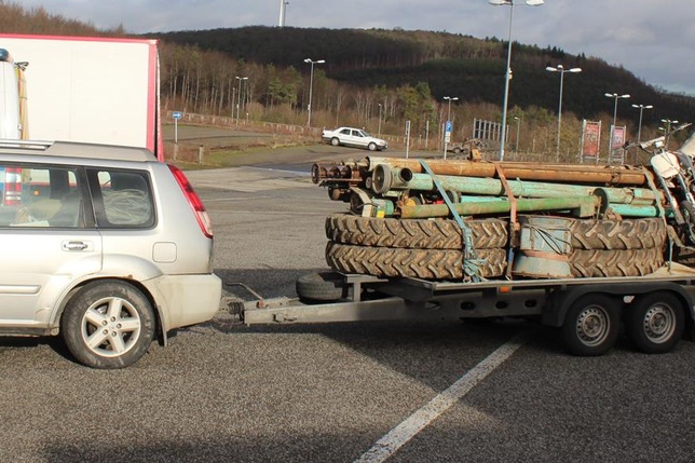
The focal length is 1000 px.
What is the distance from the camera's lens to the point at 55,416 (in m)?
5.86

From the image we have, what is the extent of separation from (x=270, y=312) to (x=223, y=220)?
12.7m

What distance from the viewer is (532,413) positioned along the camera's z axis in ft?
22.1

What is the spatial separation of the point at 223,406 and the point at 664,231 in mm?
4505

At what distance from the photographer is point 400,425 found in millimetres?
6235

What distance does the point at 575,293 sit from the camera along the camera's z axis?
8376 millimetres

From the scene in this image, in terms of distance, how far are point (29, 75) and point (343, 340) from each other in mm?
7873

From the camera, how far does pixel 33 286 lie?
6810mm

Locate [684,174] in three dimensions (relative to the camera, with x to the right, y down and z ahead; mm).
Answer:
(3082, -541, 9613)

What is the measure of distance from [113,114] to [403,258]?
781cm

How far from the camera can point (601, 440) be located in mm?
6264

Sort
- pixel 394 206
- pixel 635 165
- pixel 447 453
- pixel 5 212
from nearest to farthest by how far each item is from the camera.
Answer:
1. pixel 447 453
2. pixel 5 212
3. pixel 394 206
4. pixel 635 165

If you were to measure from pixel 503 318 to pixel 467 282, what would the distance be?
1.49 meters

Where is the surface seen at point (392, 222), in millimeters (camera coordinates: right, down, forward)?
(346, -72, 8030)

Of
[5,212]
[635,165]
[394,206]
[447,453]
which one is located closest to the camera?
[447,453]

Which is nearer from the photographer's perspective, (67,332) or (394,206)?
(67,332)

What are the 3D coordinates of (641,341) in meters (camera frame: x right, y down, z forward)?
(2.42, 0.90, 8.74)

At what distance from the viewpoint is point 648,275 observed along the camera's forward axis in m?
8.84

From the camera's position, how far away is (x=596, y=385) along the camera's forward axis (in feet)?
25.1

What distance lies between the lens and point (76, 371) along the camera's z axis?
6915 mm

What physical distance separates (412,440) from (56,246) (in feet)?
9.22

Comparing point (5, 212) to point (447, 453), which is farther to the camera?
point (5, 212)

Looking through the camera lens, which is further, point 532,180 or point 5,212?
point 532,180
